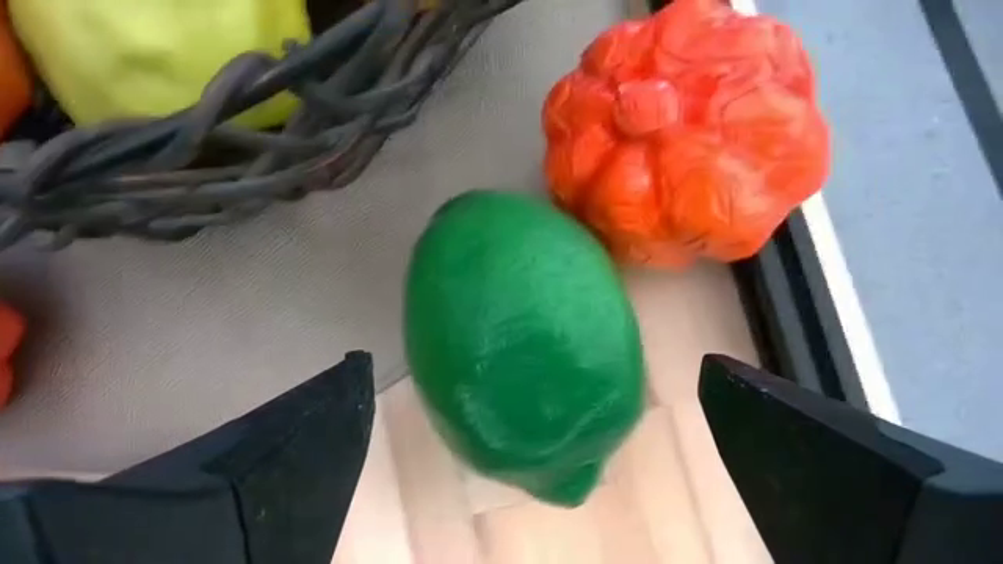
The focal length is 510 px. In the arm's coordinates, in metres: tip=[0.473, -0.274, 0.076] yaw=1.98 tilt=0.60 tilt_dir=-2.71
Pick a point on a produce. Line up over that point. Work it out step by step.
Produce: pixel (521, 323)
Going straight down, the gripper lands at: (544, 374)
Gap right in the picture ~ -0.005 m
Gap up in the picture ~ 0.011 m
Picture right, in the arm's axes = (cos(yaw), sin(yaw)) = (cos(1.98), sin(1.98)) = (-0.398, 0.917)
Picture up, in the arm's axes = (-sin(yaw), cos(yaw)) = (-0.917, -0.398)
Move = gap right * picture right + gap up * picture up = -0.005 * (-0.398, 0.917) + 0.011 * (-0.917, -0.398) = (-0.008, -0.009) m
Target = tip + move = (0.473, -0.274) + (-0.008, -0.009) = (0.465, -0.283) m
Length of the move = sqrt((-0.008)**2 + (-0.009)**2) = 0.012 m
Lined up already (within 0.02 m)? 0.012 < 0.02, so yes
